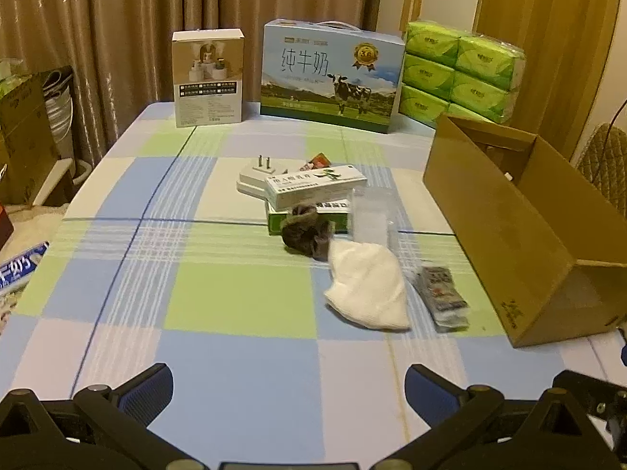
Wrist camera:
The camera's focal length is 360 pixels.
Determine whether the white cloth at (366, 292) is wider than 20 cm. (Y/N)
N.
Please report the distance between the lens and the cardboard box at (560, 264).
25.7 cm.
